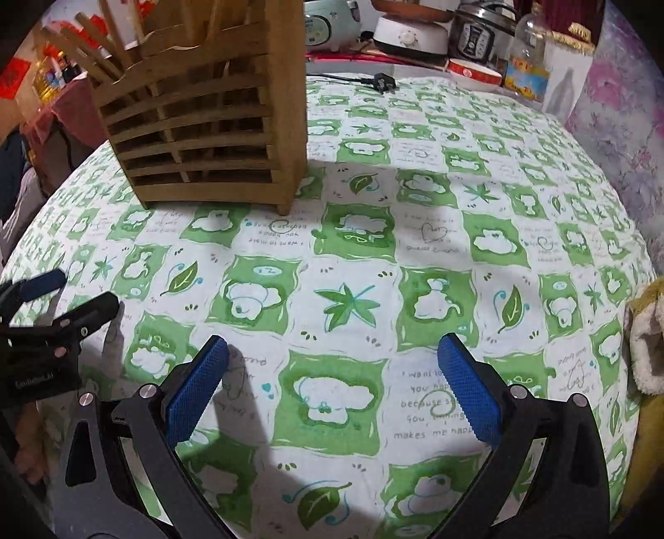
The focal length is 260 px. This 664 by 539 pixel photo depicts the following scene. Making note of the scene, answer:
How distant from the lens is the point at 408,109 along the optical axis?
26.4cm

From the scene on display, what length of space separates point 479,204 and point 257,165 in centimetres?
15.2

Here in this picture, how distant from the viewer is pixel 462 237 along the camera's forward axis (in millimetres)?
142

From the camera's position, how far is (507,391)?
0.06 metres

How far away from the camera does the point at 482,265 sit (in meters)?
0.13

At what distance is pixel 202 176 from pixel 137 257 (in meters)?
0.07

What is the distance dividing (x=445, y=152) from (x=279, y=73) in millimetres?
165

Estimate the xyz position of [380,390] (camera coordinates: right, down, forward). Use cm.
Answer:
(2.0, 5.2, 9.7)

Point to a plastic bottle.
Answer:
(527, 62)

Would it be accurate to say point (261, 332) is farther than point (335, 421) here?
Yes

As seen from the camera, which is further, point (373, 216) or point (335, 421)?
point (373, 216)

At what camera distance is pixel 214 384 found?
90 mm

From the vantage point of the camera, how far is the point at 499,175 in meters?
0.18

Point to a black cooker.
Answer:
(477, 37)

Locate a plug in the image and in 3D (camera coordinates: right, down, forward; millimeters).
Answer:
(383, 83), at (76, -271, 305)

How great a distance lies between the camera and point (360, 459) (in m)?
0.08

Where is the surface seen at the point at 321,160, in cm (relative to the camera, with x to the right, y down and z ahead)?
(-0.9, -8.5, 19.4)

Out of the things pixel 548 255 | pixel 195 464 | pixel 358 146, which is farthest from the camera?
pixel 358 146

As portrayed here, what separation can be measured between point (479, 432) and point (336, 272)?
0.326 ft

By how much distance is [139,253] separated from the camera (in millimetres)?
145

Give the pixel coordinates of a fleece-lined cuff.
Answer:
(647, 353)

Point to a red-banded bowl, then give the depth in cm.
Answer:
(473,72), 33.8 cm
